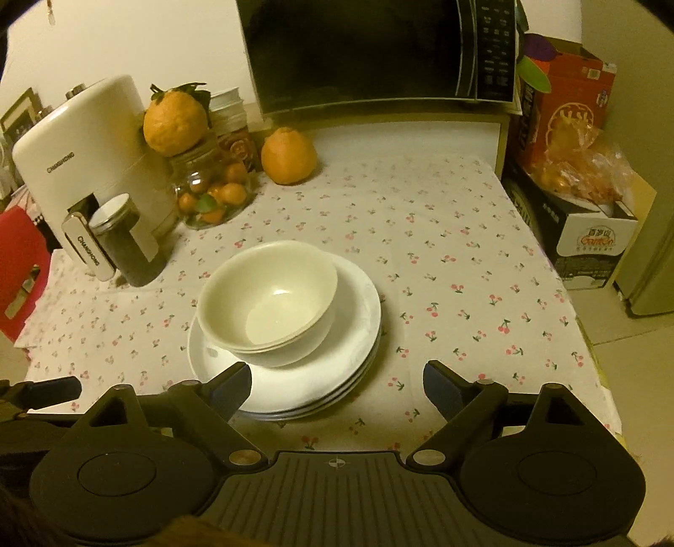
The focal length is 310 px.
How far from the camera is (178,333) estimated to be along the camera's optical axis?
0.319m

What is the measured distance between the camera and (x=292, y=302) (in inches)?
10.65

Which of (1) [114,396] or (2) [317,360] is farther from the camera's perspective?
(2) [317,360]

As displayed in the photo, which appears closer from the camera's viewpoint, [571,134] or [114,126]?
[114,126]

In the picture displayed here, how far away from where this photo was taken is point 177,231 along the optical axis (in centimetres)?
46.1

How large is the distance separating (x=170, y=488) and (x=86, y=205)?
449 millimetres

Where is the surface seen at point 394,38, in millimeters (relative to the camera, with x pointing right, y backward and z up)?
(84, -350, 375)

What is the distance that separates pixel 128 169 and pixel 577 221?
31.69 inches

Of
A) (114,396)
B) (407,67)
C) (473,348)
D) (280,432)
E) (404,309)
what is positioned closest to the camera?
(114,396)

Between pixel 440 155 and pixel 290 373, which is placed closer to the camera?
pixel 290 373

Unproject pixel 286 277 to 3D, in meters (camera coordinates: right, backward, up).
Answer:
(-0.045, -0.276, 0.012)

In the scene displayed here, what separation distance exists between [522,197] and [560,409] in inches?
29.87

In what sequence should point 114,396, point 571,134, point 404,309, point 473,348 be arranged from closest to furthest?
point 114,396 < point 473,348 < point 404,309 < point 571,134

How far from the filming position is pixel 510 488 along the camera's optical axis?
4.3 centimetres

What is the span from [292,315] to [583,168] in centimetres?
65.5

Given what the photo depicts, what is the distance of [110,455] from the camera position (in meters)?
0.047

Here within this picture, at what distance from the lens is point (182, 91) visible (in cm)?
33.3

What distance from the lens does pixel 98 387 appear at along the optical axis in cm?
27.8

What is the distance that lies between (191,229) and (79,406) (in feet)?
1.030

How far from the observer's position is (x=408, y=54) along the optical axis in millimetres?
368

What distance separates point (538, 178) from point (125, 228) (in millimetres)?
782

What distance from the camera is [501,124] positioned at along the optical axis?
485 mm

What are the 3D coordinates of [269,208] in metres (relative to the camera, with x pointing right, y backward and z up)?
(-0.103, -0.459, 0.125)
